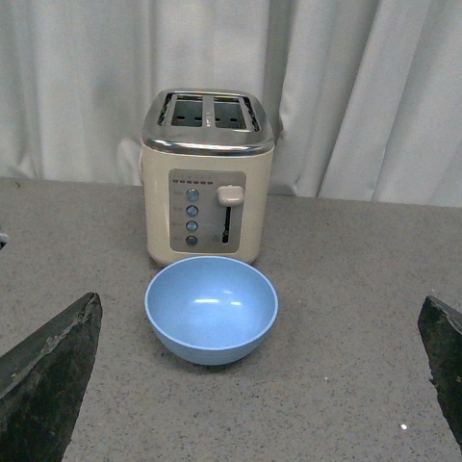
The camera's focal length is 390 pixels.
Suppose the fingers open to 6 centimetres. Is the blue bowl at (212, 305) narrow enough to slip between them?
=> no
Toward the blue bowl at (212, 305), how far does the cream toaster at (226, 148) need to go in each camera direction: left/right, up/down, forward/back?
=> left: 1.6 centimetres; down: 17.4 centimetres; forward: 4.5 centimetres
